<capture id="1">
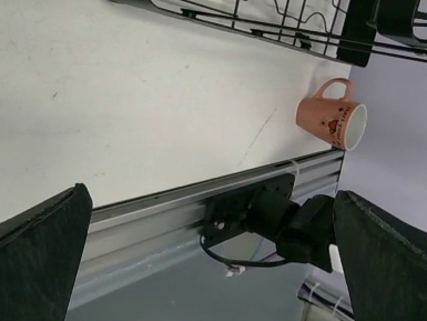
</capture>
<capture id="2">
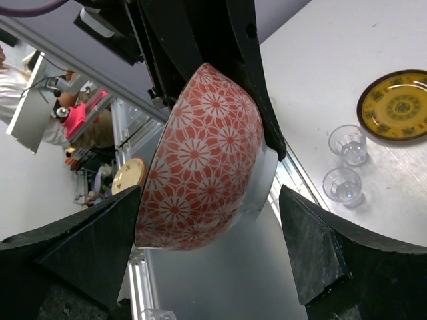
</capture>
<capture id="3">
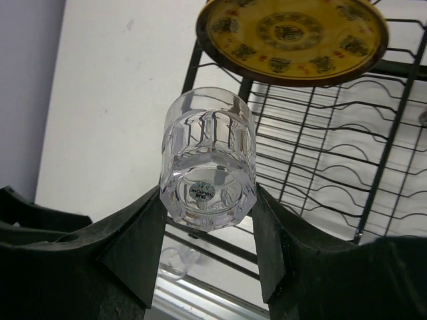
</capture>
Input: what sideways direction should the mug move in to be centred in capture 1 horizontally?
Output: left
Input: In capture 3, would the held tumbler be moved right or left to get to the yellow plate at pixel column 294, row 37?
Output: right
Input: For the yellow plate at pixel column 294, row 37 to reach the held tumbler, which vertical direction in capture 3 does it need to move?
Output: down
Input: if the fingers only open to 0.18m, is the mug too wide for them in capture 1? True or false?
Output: false
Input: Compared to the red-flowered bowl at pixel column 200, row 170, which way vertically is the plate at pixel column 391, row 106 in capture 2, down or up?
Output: up
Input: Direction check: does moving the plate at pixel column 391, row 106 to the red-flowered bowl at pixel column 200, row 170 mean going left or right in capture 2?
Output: left
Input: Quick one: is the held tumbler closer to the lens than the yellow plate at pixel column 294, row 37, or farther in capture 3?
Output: closer
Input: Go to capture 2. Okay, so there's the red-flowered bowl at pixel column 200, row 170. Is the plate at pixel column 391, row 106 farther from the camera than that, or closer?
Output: farther
